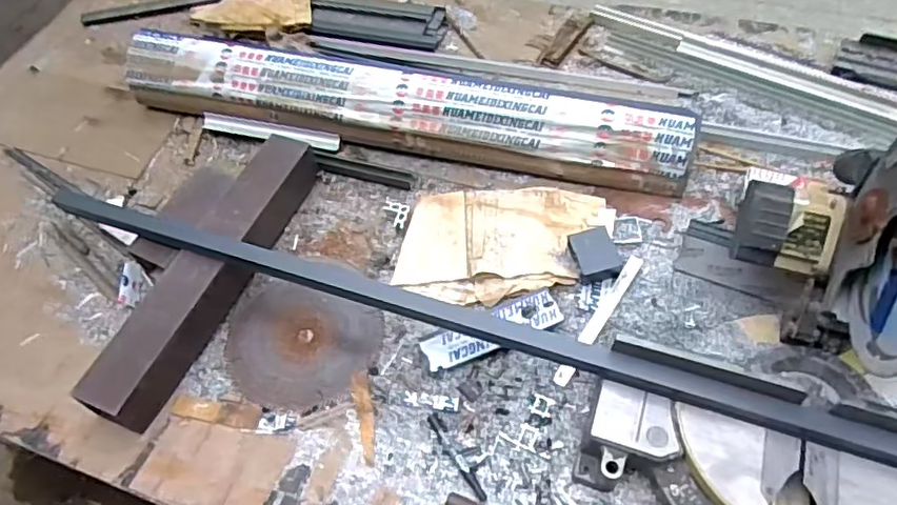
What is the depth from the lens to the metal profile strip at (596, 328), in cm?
90.8
